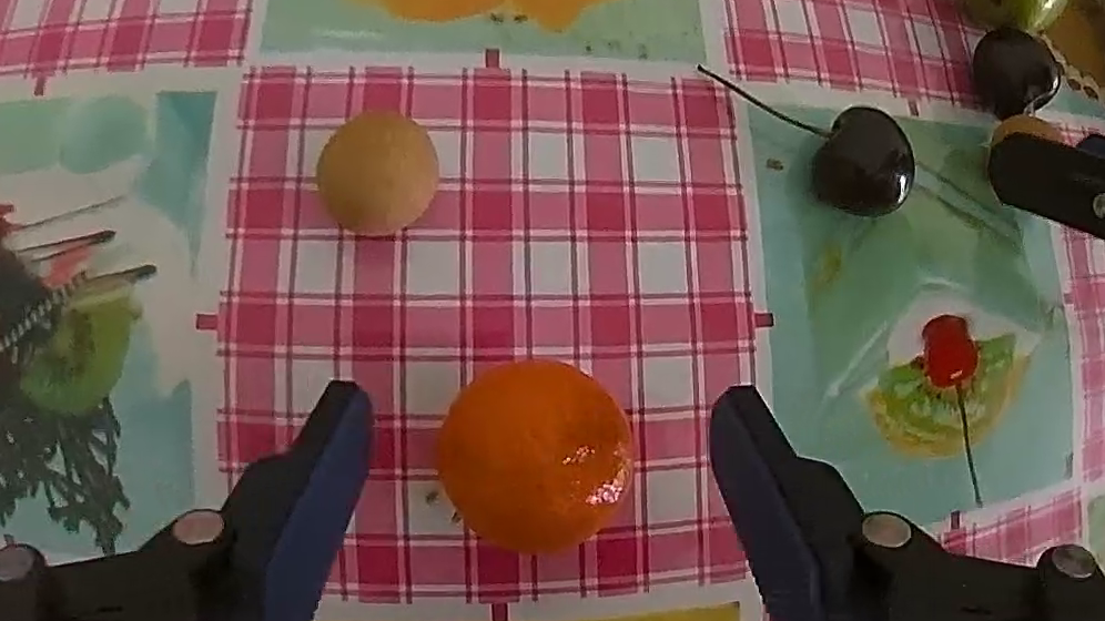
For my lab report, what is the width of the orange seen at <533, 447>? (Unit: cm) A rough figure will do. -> Around 4 centimeters, I'd say.
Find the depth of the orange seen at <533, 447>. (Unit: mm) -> Estimated at 113 millimeters.
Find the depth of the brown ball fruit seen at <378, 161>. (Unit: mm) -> About 133 millimeters from the camera.
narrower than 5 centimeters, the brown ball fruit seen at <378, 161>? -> yes
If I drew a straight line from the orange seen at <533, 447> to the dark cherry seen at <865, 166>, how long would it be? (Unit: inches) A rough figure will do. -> It comes to 4 inches.
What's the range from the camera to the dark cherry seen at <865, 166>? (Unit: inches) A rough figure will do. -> Roughly 6 inches.
